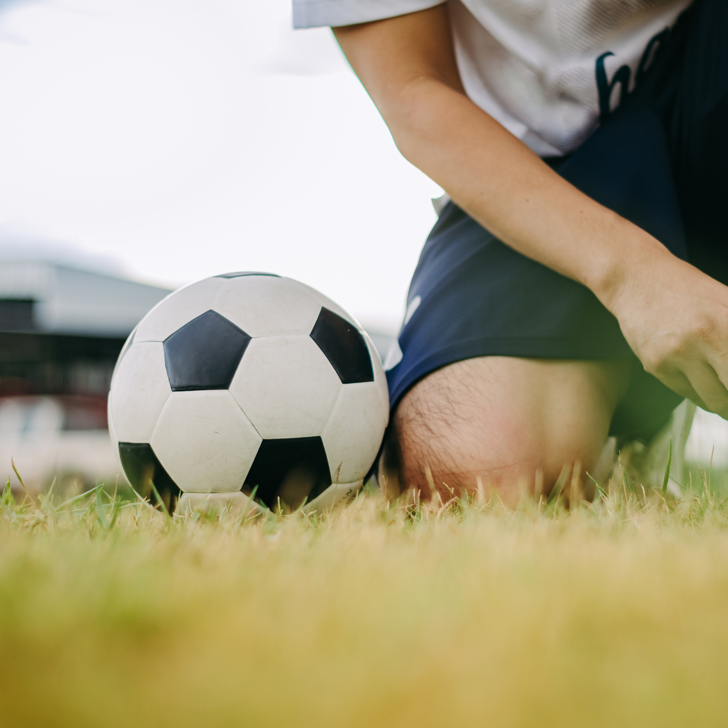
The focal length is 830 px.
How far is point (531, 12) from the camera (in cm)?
86.2
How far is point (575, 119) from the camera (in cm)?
90.6
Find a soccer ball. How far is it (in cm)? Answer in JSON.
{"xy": [247, 397], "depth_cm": 68.5}
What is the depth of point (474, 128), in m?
0.76
